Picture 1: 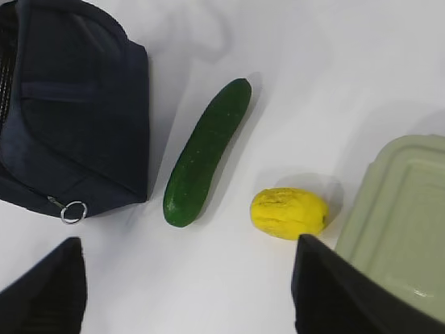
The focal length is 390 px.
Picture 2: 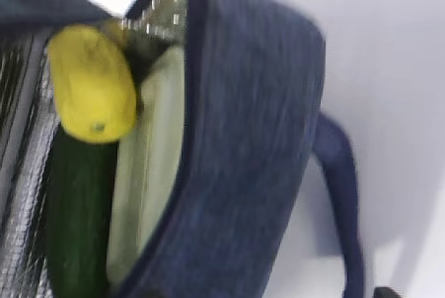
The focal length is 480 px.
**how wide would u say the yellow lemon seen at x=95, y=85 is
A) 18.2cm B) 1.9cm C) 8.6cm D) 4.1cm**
D)

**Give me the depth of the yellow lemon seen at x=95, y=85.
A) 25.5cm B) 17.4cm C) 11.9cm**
A)

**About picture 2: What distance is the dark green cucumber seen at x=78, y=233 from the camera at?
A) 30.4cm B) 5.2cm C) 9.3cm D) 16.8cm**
A)

